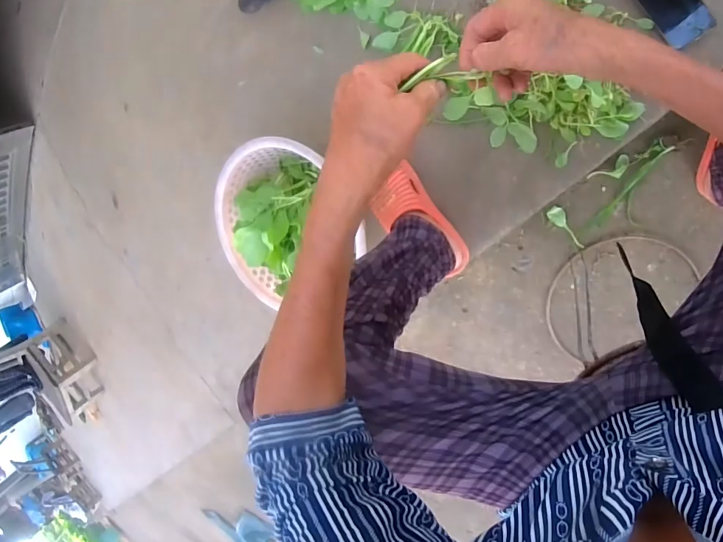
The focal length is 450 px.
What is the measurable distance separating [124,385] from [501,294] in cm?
141.5

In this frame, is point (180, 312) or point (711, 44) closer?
point (711, 44)

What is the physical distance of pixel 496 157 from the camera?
601 millimetres

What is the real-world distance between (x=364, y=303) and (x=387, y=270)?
0.096 meters

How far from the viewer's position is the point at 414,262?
0.590m

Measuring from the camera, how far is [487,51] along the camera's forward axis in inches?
10.35

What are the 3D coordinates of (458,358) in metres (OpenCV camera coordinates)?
(0.181, 0.169, 0.843)

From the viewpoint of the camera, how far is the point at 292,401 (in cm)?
29.6

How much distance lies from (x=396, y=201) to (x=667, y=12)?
45.9 cm

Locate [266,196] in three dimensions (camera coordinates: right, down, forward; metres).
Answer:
(-0.149, -0.112, 0.688)

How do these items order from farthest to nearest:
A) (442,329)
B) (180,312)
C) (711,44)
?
(180,312) → (442,329) → (711,44)

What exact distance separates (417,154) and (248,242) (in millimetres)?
299

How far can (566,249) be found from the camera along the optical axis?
65.6cm

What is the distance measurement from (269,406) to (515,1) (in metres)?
0.317

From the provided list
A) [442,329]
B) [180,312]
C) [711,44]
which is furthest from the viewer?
[180,312]

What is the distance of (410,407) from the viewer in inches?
14.84

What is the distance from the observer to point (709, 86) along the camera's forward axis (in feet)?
0.606

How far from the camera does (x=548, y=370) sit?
768 mm

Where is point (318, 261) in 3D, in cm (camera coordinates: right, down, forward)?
(-2.7, -0.6, 28.1)

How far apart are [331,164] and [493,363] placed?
64.2cm

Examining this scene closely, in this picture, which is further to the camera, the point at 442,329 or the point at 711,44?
the point at 442,329

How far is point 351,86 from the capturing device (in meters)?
0.273
